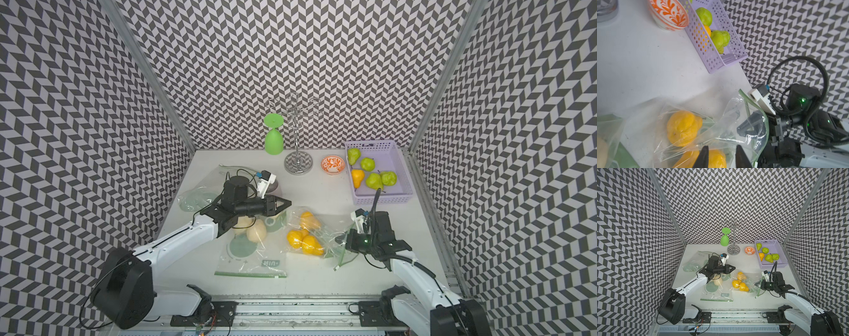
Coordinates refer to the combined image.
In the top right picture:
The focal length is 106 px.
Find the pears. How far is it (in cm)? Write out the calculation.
Pixel: (683, 128)
Opposite edges: (668, 121), (696, 136)
Size in the image = sqrt((696 - 668)^2 + (136 - 121)^2) = 32 px
Real size ≈ 6.7 cm
Depth = focal length * real size / size in the image = 106 * 6.7 / 32 = 22.2 cm
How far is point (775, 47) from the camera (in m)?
0.566
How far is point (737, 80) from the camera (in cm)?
55.4
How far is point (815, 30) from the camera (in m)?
0.471
